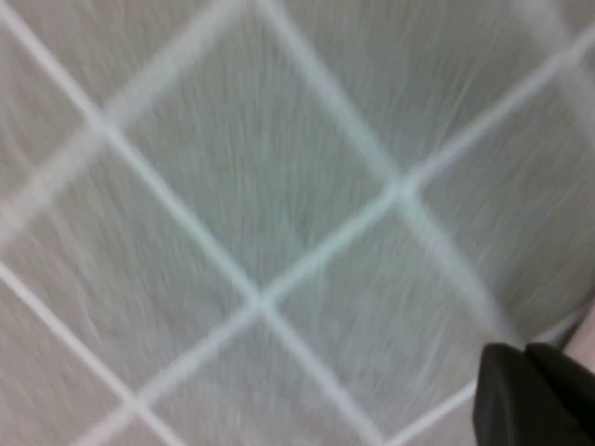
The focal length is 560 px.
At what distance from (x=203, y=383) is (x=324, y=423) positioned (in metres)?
0.032

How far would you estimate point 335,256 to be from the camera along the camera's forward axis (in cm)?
12.9

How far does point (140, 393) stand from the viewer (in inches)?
5.47

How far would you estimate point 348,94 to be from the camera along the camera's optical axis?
0.118 meters

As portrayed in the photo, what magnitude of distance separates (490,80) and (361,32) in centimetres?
2.9

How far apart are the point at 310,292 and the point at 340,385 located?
1.03 inches

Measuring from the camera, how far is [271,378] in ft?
0.455

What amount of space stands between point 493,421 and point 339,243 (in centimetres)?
4.8

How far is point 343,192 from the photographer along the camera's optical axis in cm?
12.5

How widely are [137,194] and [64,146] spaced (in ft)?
0.058

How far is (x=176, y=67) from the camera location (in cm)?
11.5

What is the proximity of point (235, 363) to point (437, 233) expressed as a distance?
5.7cm

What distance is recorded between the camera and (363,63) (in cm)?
11.6

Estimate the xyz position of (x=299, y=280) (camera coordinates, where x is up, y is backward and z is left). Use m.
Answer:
(-0.010, -0.131, -0.001)

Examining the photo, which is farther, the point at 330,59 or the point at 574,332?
the point at 574,332

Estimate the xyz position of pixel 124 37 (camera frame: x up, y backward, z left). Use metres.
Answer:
(0.039, -0.113, 0.034)

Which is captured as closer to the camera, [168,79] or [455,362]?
[168,79]

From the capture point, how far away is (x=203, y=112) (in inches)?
4.66

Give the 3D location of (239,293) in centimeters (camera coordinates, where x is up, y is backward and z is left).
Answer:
(-1.3, -13.2, 1.3)

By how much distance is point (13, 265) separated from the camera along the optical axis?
12.8 cm
